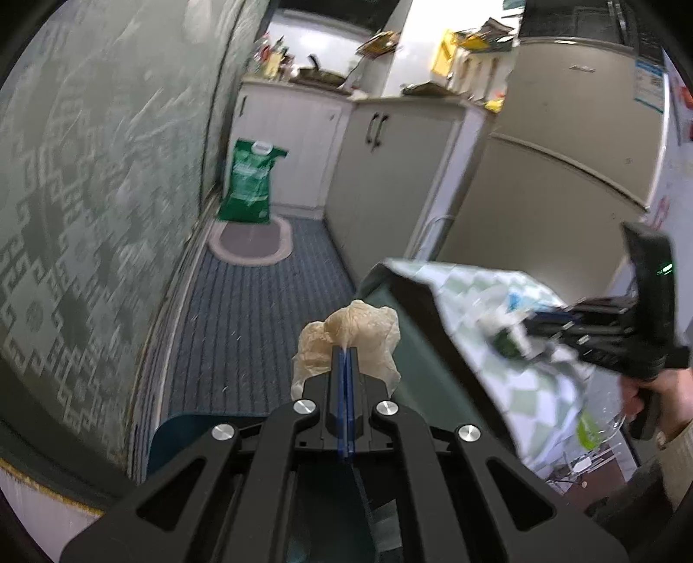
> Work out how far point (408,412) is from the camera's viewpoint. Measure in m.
0.077 metres.
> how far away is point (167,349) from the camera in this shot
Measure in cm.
52.5 centimetres.
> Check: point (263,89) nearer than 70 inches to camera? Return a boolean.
True
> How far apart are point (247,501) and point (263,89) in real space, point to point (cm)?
143.8 centimetres.
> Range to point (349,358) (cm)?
11.2 centimetres.
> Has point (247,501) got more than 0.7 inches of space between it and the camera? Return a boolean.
True
